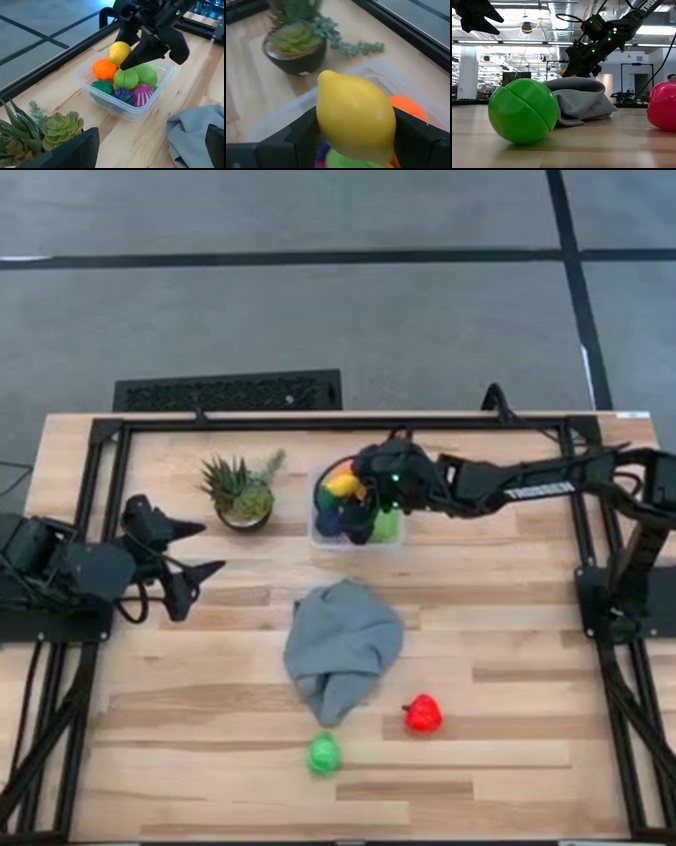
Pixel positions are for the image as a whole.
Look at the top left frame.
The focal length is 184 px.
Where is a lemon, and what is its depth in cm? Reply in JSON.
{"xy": [119, 53], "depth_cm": 32.3}
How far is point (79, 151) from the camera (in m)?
0.078
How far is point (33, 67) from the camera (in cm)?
175.9
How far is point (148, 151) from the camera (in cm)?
34.4
